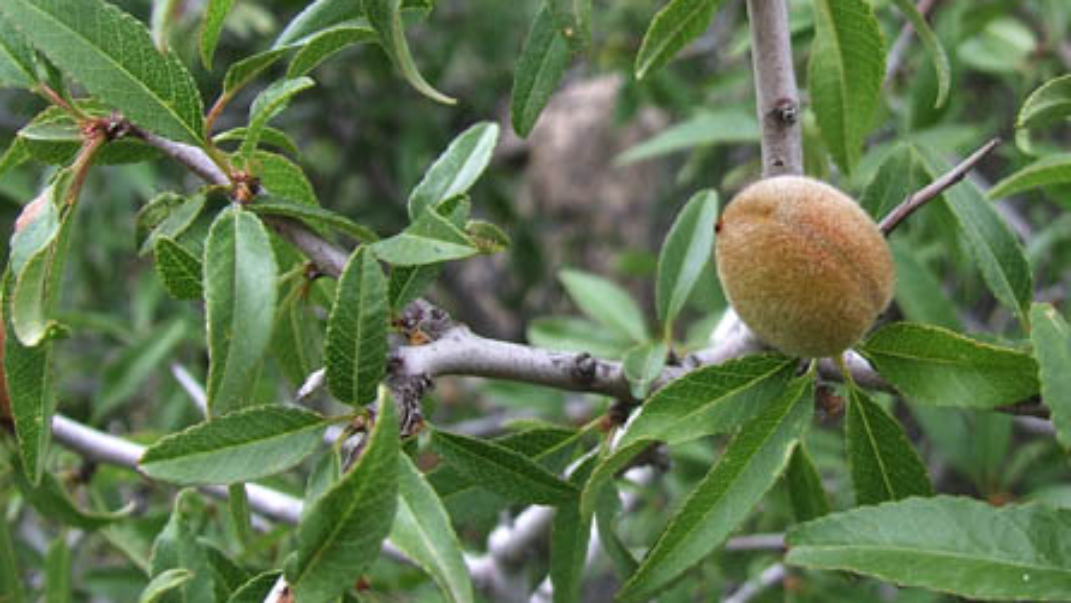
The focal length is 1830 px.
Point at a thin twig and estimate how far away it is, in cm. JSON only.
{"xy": [935, 188], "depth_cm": 23.9}
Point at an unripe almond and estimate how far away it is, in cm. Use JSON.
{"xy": [803, 265], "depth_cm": 22.5}
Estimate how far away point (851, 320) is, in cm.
22.8
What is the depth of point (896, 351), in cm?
23.3
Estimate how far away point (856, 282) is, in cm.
22.7
